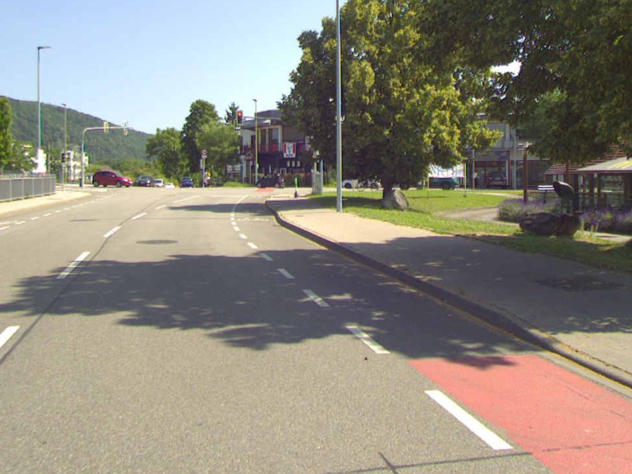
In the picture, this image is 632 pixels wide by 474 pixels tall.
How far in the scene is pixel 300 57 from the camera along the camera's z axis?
86.4ft

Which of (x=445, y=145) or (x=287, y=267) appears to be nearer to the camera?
(x=287, y=267)

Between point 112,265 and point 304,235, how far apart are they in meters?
6.40

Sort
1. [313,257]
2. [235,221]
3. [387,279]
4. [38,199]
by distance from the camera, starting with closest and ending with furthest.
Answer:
[387,279], [313,257], [235,221], [38,199]

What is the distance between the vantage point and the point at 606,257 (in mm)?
9747

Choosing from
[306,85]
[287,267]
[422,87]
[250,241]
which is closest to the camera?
[287,267]

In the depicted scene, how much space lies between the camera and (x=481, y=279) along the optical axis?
8387mm

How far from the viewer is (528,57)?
11.5 metres

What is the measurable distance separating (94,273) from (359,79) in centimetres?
1719

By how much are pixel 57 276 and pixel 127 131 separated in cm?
5638

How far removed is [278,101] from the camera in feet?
94.6

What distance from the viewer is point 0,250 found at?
12381mm

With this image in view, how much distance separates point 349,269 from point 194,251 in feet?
11.2

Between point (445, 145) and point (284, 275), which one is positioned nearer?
point (284, 275)

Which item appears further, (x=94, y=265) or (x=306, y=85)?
(x=306, y=85)

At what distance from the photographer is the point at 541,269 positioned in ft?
29.7

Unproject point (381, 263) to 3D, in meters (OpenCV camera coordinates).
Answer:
(1.05, 0.39, 10.47)

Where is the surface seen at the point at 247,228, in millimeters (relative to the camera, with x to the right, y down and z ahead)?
(-1853, -232, 17424)

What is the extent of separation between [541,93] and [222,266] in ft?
20.3

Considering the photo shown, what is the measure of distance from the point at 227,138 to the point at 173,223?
5911cm

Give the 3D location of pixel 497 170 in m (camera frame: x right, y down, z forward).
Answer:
(17.91, -6.40, 64.27)

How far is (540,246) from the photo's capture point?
1130cm

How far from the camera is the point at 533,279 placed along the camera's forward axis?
836cm
